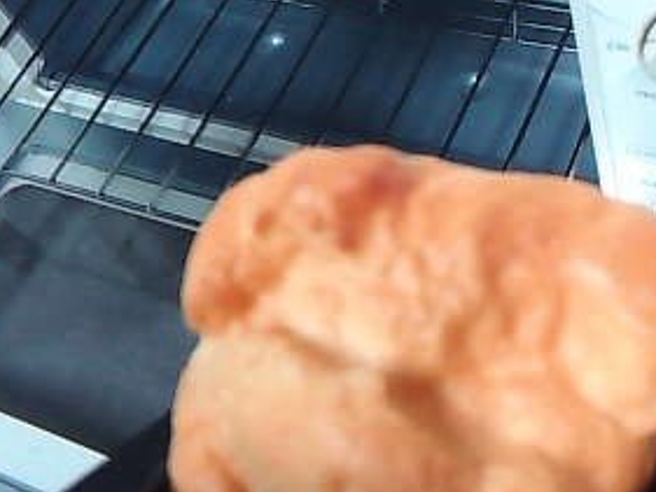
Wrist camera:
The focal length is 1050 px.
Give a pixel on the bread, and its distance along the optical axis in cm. (430, 430), 9.3 cm
